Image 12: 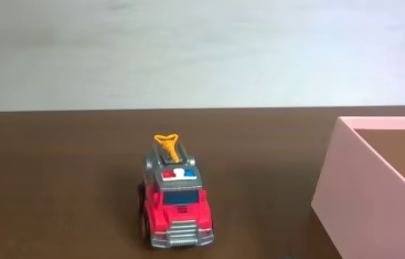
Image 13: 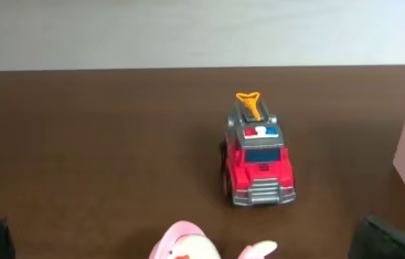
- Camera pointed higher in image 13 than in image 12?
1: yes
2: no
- 2: no
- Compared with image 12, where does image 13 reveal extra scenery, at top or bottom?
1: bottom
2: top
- 1: bottom
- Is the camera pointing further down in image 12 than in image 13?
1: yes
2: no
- 2: no
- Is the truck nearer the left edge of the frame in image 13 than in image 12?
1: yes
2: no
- 2: no
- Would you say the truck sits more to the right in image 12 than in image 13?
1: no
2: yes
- 1: no
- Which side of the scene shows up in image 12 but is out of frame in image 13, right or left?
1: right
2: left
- 1: right
